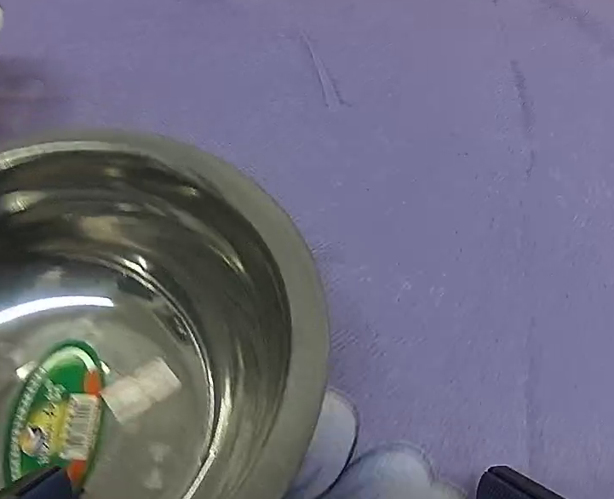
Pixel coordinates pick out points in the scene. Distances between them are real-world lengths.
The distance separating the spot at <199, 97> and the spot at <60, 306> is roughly 13.1 centimeters.
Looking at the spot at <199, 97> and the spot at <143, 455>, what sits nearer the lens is the spot at <143, 455>.
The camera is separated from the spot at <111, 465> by 13.3 centimeters.
